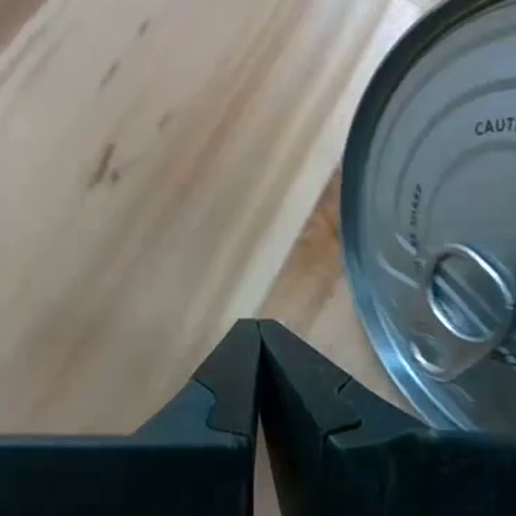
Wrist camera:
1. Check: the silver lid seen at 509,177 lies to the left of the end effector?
No.
